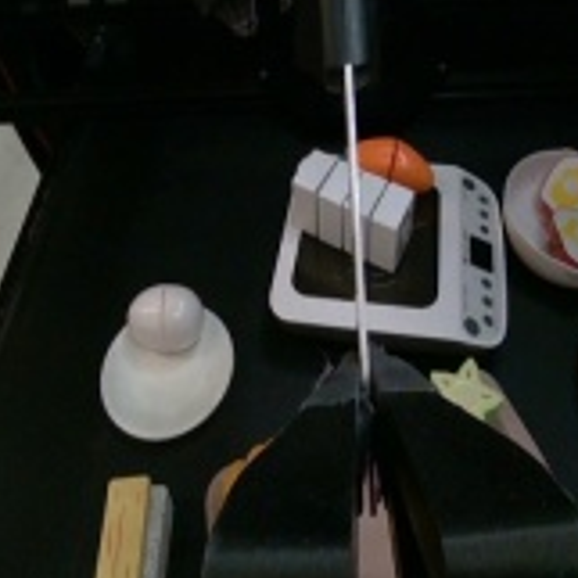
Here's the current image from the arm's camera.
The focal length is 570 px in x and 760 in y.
Under 800 millimeters from the camera, pixel (227, 357)? Yes or no?
yes
camera distance: pixel (19, 561) less than pixel (70, 335)? Yes or no?
yes
Pixel (163, 84) or pixel (199, 472): which one is nearer the camera? Tell me briefly.
I'd say pixel (199, 472).
Less than 800 millimeters from the camera: is that where pixel (199, 482) is? Yes or no?
yes
What is the Euclidean distance between pixel (163, 84) and pixel (227, 357)? Tell me briefly.
Approximately 333 millimeters.
Please compute the straight-line distance between pixel (199, 482) and pixel (199, 472). Tell me briefly.
I get 7 millimeters.
